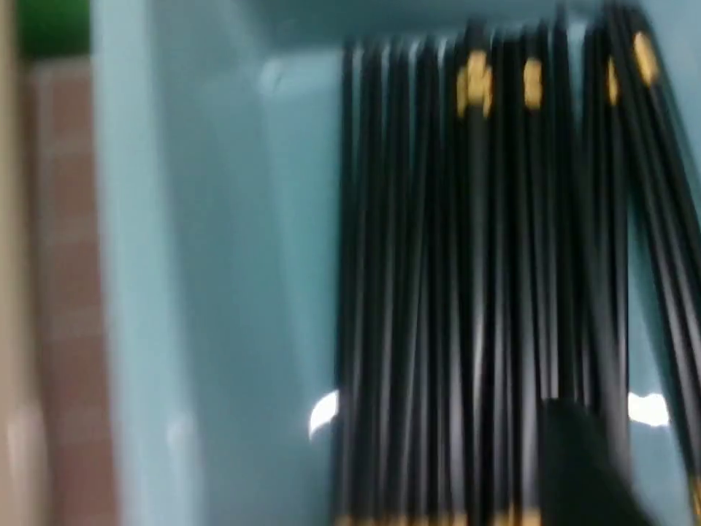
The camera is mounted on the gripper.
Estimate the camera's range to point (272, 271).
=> about 209 millimeters
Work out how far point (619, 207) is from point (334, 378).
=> about 111 millimeters
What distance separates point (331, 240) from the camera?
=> about 224 millimeters
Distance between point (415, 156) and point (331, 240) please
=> about 42 millimeters
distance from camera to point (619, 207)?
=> about 217 millimeters
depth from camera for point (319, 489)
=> about 200 millimeters
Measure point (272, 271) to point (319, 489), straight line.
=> about 68 millimeters
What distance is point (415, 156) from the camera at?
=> about 230 millimeters
